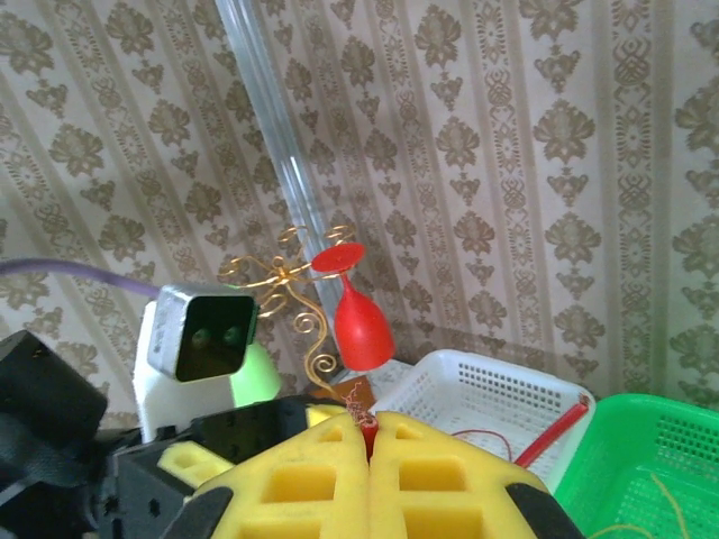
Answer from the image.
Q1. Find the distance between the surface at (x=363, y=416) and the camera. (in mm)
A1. 87

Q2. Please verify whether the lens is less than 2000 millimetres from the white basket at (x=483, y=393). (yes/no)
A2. yes

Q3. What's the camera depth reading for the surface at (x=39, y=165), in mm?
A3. 577

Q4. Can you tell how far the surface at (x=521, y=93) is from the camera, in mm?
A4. 508

